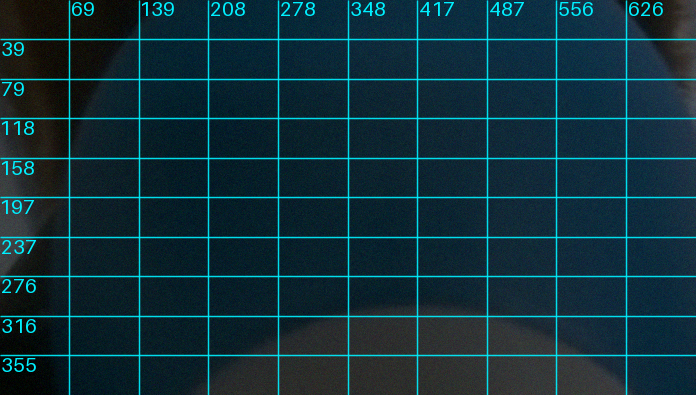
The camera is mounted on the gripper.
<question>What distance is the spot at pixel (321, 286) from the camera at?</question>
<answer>0.077 m</answer>
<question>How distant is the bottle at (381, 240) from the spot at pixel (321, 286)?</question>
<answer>0.008 m</answer>
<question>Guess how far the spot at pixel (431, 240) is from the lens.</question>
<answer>0.078 m</answer>
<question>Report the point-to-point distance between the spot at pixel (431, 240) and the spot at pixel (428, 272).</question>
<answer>0.003 m</answer>
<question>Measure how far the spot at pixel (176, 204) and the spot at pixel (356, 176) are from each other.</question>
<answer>0.020 m</answer>
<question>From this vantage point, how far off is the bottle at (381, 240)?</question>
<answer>0.078 m</answer>
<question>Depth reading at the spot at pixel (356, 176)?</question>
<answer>0.079 m</answer>
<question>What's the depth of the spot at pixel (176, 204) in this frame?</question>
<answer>0.082 m</answer>
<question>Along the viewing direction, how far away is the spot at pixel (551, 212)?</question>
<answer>0.082 m</answer>
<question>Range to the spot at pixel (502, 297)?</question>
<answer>0.078 m</answer>
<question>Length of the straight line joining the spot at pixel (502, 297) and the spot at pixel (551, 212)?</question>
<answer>0.011 m</answer>
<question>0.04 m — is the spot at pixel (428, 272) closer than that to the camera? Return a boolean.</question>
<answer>false</answer>
